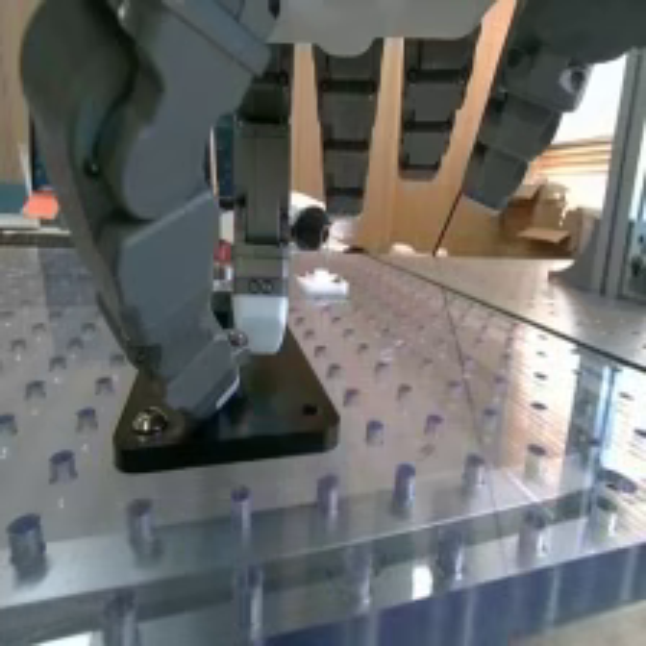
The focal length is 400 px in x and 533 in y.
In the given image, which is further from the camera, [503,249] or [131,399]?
[503,249]

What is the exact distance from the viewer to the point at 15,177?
7.567 feet

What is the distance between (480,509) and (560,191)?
312.1 cm

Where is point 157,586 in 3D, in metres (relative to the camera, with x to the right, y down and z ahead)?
(-0.035, 0.041, 0.081)

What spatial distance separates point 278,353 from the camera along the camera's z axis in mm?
176

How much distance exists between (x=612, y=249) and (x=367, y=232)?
2.416m

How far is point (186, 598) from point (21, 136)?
2.948 m

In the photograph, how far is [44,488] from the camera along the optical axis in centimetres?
10.4

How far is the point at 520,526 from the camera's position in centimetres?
10.2

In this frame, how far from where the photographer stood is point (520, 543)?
96 millimetres

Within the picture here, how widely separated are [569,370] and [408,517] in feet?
0.478

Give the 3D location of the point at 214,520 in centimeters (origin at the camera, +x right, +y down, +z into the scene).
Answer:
(-2.8, 3.7, 9.7)

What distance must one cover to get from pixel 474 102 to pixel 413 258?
2.886 meters

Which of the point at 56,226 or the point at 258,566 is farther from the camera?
the point at 56,226

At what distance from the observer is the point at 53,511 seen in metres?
0.097

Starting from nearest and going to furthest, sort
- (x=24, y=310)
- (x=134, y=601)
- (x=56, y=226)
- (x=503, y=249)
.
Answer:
(x=134, y=601) < (x=24, y=310) < (x=56, y=226) < (x=503, y=249)

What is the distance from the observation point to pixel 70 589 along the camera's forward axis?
0.259 ft

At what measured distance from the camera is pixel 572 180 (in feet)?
8.717

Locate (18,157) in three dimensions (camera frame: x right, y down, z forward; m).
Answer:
(-1.807, -0.727, 2.296)

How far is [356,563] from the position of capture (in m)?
0.088

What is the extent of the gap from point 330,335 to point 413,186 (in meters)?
2.854

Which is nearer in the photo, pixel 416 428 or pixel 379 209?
pixel 416 428

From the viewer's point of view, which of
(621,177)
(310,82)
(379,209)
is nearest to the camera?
(621,177)
